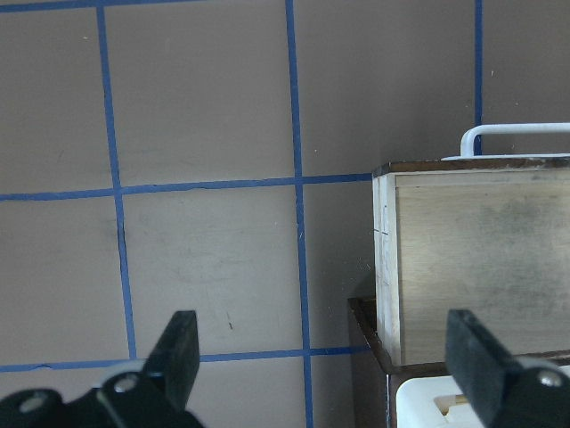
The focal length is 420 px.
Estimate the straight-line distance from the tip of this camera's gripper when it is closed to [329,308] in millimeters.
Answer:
421

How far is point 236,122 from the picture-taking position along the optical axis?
0.54m

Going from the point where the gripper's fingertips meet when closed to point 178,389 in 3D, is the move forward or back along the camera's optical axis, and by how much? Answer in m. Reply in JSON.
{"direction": "back", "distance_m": 0.040}

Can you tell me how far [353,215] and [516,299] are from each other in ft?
0.70

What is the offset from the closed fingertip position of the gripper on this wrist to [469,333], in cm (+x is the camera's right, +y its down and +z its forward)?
(4.2, -0.3, -3.4)

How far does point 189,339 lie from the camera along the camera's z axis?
13.1 cm

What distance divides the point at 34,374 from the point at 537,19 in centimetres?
82.2

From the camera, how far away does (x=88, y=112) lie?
537mm

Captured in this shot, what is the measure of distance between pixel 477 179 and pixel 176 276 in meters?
0.39

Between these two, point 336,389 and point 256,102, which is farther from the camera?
point 336,389

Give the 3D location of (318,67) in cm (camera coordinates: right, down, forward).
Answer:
(3.4, -18.8, 53.7)

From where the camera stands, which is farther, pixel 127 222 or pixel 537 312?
pixel 127 222

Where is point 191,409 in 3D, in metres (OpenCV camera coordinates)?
(-0.139, 0.273, 0.579)

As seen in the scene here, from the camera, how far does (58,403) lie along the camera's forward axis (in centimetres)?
9.4

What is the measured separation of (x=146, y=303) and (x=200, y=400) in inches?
6.13

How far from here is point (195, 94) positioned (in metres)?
0.54

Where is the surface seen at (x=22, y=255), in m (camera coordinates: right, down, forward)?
(-0.359, 0.057, 0.554)

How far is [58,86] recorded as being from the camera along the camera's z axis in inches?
21.00

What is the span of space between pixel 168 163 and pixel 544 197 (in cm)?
44.4

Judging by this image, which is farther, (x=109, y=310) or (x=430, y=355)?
(x=109, y=310)

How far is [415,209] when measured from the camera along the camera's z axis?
0.44m

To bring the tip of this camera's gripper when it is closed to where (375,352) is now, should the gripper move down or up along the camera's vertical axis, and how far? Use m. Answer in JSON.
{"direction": "down", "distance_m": 0.096}

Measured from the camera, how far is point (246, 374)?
1.888 feet

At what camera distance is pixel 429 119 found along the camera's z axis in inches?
21.49

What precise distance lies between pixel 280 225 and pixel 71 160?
0.935 feet
